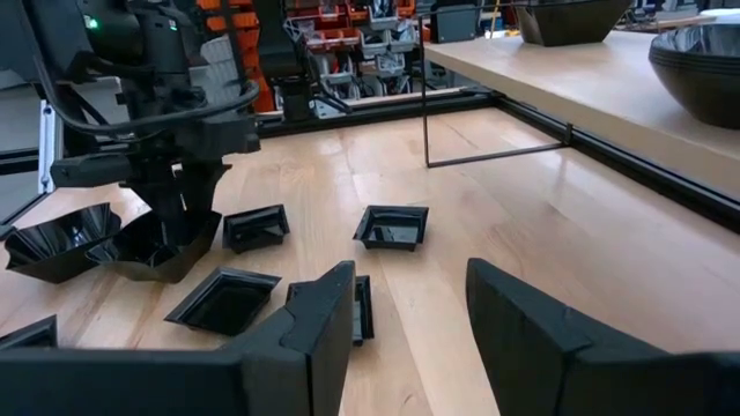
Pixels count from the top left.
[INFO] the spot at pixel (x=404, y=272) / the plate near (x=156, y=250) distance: 0.250m
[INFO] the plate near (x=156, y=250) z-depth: 0.379m
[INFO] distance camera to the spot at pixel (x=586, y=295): 0.289m
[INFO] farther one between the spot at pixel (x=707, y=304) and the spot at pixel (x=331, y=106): the spot at pixel (x=331, y=106)
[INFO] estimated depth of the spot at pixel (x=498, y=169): 0.501m
